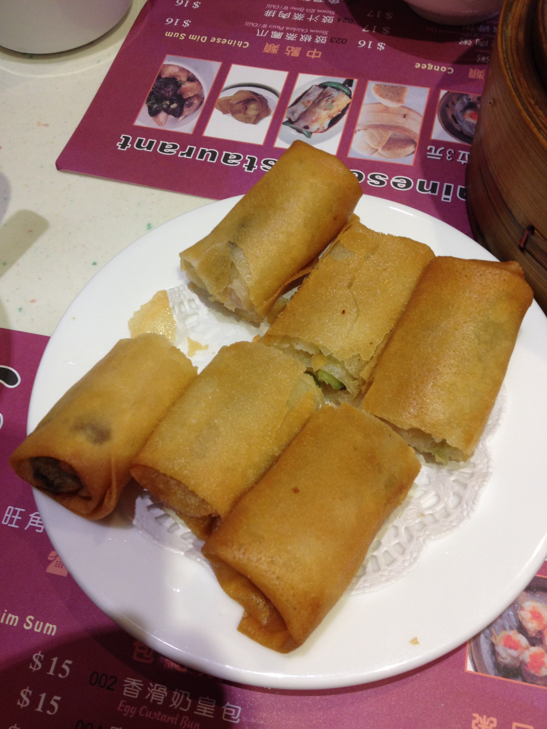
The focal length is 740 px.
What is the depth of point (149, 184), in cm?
32.3
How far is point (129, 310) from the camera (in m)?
0.262
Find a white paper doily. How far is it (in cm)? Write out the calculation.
Pixel: (399, 530)
Opposite edges: (177, 343), (454, 527)
Size in the image = sqrt((454 - 177)**2 + (527 - 343)**2) = 333 px
Actual size ~ 10.3 cm
Distance = focal length * actual size / size in the image = 740 * 10.3 / 333 = 22.9 cm
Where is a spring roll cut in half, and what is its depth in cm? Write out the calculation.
Pixel: (309, 523)
Opposite edges: (239, 628), (379, 420)
Size in the image = sqrt((379 - 239)**2 + (628 - 420)**2) = 251 px
Actual size ~ 7.2 cm
Distance = focal length * actual size / size in the image = 740 * 7.2 / 251 = 21.2 cm
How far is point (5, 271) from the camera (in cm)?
30.8
